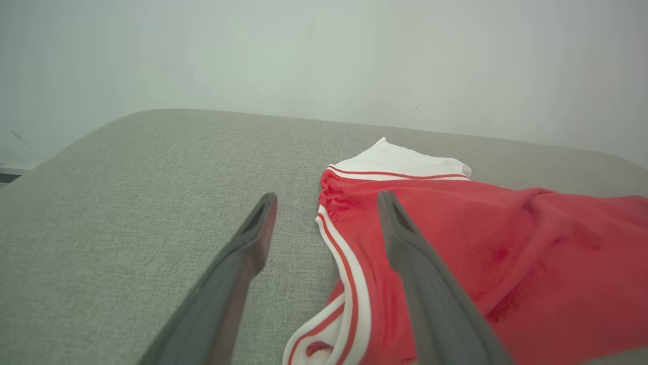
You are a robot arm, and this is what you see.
the point at column 231, row 305/the point at column 461, row 151 closer to camera = point at column 231, row 305
the point at column 414, row 53 range from camera (cm) = 53.2
measured depth of the point at column 83, row 320 (cm) = 14.7
nearest to cam (the point at column 171, row 99|the point at column 143, row 115) = point at column 143, row 115
range to the point at column 165, row 310 (cm) = 15.6
